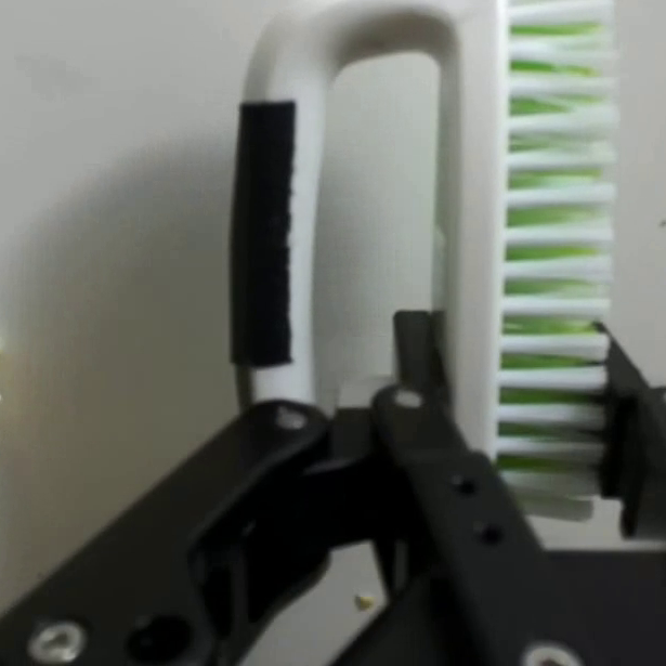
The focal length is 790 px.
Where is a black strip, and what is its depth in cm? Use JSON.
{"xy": [259, 269], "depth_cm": 13.7}
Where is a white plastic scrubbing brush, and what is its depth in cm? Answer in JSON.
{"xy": [513, 34], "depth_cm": 13.5}
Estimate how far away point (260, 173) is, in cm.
13.8
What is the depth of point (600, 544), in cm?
21.6
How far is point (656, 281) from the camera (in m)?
0.20
